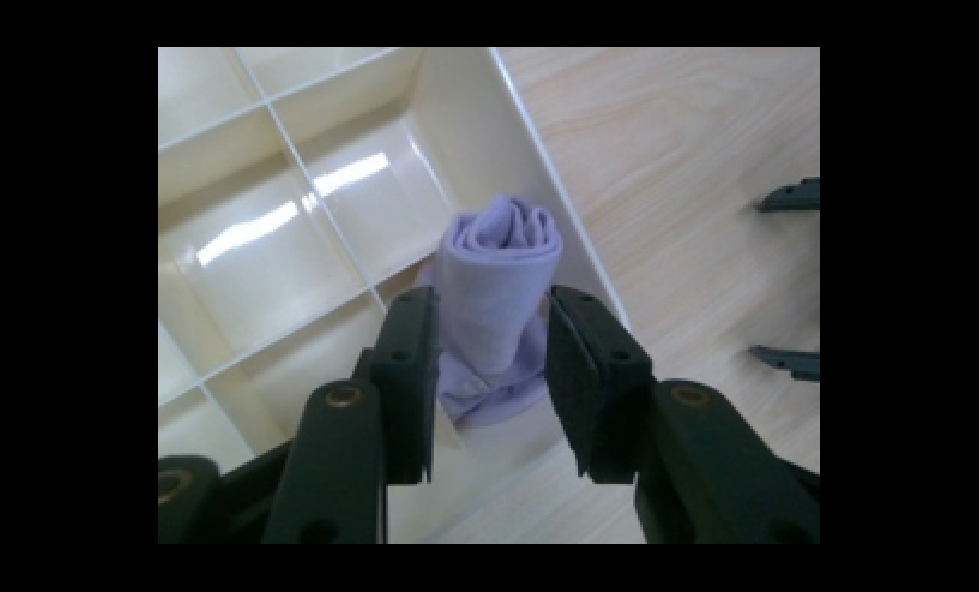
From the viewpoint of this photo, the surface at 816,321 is 0.28 m away.
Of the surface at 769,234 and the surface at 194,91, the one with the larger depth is the surface at 769,234.
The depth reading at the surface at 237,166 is 0.16 m.
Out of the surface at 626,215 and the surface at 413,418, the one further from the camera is the surface at 626,215.
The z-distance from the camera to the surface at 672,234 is 0.24 m.
